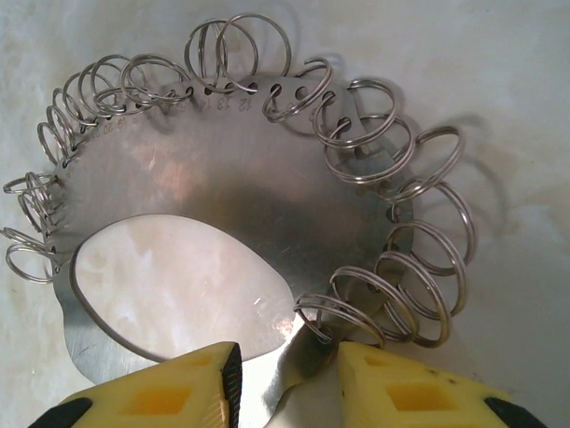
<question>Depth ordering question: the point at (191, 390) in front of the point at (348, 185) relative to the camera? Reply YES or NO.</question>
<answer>YES.</answer>
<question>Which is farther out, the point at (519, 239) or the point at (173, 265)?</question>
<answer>The point at (173, 265).</answer>
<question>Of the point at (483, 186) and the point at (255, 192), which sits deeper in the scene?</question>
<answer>The point at (255, 192).</answer>
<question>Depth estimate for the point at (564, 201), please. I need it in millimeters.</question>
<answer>About 75 mm.</answer>
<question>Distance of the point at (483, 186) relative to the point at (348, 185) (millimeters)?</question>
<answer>About 33 mm.</answer>
